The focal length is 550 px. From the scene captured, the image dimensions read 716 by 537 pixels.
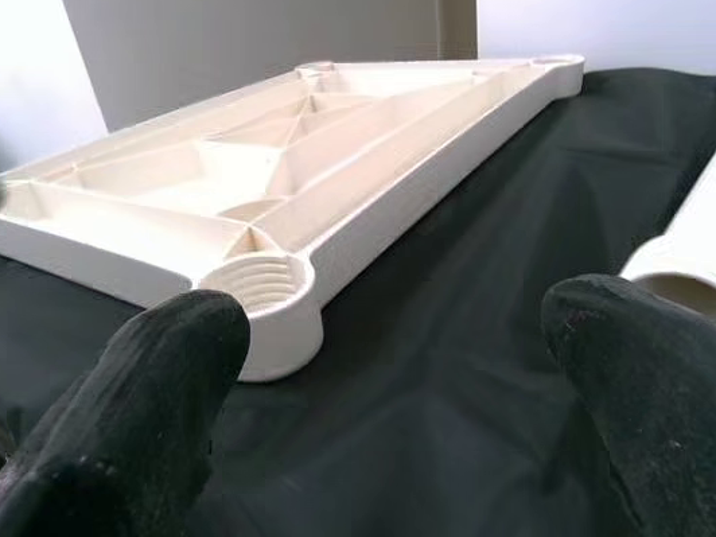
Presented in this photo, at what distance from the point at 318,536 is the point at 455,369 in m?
0.09

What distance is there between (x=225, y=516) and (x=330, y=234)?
113mm

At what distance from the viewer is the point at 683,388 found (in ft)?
0.22

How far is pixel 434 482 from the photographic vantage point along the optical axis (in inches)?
6.95

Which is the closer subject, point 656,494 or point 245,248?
point 656,494

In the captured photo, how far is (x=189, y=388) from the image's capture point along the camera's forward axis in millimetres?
74

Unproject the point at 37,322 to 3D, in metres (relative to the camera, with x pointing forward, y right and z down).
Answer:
(0.285, -0.169, 0.028)

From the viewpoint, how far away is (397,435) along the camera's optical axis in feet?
0.63

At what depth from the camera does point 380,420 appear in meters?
0.20

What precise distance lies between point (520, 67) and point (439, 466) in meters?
0.42

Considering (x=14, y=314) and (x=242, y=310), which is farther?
(x=14, y=314)

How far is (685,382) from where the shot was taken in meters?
0.07

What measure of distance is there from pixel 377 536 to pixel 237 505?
4.7 centimetres

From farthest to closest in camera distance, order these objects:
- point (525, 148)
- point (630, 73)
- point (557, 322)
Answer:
point (630, 73) > point (525, 148) > point (557, 322)

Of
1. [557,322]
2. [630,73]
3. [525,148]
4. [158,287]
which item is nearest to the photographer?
[557,322]

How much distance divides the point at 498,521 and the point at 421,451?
3.3cm

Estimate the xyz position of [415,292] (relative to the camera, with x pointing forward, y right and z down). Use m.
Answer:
(0.265, 0.027, 0.012)

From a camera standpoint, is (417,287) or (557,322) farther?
(417,287)

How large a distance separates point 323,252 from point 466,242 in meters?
0.10

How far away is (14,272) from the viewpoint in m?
0.34

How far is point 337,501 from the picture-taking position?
171 mm

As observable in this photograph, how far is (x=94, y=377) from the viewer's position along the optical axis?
68 mm

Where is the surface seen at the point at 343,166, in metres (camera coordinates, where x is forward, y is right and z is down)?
(0.290, -0.008, -0.055)
